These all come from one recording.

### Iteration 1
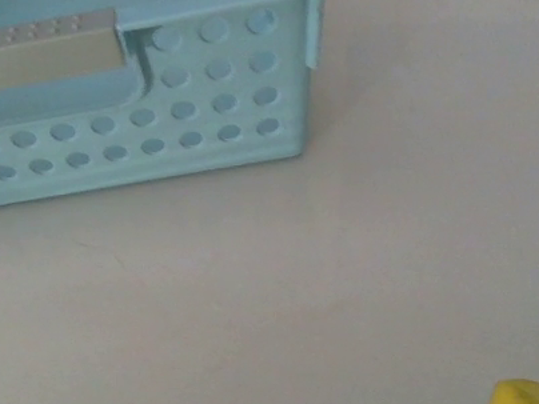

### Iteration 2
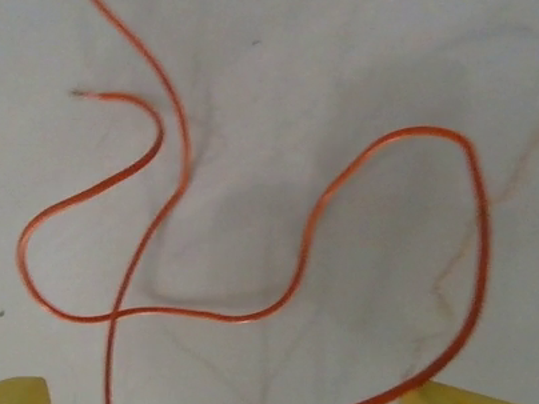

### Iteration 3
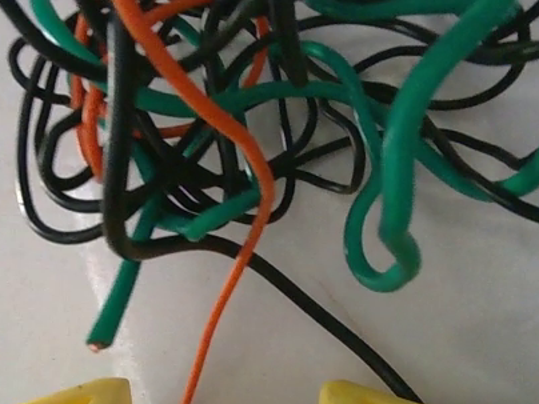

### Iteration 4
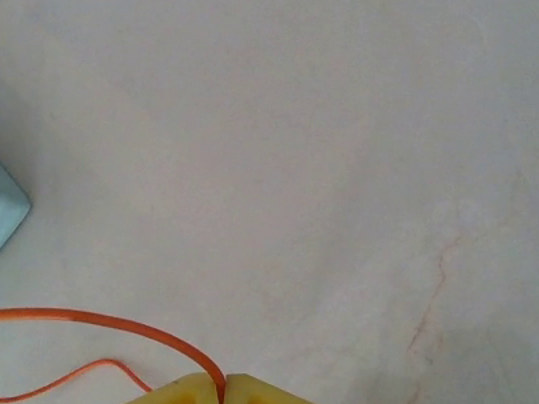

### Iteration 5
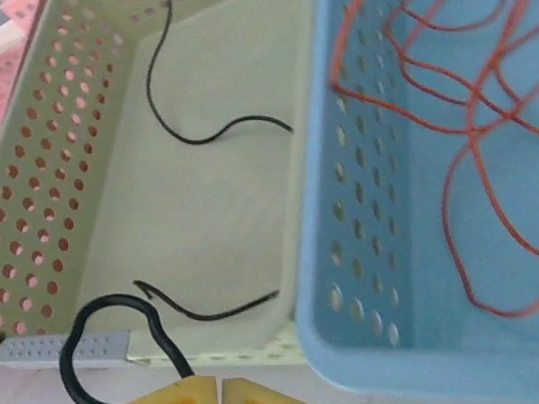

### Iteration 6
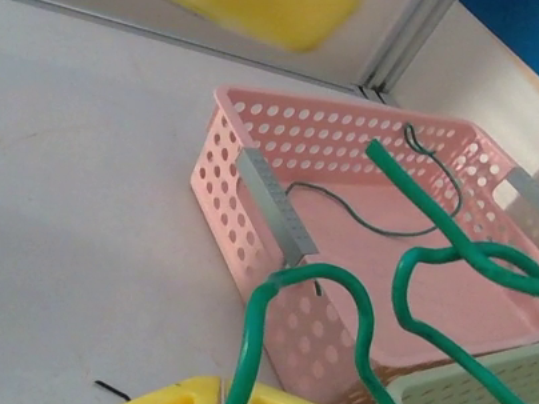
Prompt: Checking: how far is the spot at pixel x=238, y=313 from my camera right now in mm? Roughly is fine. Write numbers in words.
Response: Three hundred twenty-five millimetres

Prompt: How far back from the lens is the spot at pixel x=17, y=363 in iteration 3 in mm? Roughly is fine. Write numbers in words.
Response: One hundred eleven millimetres

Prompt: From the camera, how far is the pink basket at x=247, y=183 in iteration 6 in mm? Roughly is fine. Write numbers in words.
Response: Two hundred ninety-nine millimetres

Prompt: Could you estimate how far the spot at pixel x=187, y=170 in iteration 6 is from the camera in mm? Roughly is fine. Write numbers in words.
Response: Four hundred five millimetres

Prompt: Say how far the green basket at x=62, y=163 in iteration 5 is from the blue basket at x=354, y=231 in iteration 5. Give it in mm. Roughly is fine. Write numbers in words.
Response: Two hundred twenty-seven millimetres

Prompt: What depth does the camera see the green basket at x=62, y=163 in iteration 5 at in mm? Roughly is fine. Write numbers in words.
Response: Three hundred thirty-seven millimetres

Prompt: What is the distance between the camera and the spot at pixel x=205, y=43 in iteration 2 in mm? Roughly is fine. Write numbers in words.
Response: One hundred thirty millimetres

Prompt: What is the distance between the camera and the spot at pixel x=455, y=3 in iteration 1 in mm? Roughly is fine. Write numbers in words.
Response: Two hundred seventy-seven millimetres

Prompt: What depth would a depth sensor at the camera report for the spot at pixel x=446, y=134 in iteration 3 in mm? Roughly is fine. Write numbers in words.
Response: Ninety-nine millimetres

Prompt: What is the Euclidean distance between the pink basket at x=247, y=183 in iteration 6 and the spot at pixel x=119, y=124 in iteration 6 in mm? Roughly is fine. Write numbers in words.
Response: One hundred sixty millimetres

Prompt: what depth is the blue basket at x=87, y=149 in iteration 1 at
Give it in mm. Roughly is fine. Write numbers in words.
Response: One hundred ninety millimetres

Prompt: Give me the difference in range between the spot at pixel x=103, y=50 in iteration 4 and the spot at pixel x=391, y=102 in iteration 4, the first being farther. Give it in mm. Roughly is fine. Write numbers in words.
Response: Fifty millimetres

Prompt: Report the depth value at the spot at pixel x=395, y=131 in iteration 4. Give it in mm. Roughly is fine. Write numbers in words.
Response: One hundred seventy-two millimetres

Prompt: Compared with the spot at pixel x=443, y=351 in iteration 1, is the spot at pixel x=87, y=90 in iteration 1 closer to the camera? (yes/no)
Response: No

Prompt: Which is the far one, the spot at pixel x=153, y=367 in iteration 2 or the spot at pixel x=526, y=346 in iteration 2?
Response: The spot at pixel x=153, y=367 in iteration 2

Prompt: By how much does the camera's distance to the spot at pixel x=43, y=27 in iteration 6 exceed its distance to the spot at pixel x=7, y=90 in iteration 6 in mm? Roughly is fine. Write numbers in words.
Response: Eighty-two millimetres

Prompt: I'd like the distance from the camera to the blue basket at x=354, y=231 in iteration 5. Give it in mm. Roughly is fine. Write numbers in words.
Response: One hundred eighty-seven millimetres

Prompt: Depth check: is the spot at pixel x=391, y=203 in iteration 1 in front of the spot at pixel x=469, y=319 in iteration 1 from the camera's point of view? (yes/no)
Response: No

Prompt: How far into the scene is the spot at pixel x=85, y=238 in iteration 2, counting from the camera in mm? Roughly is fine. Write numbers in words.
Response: One hundred forty-seven millimetres

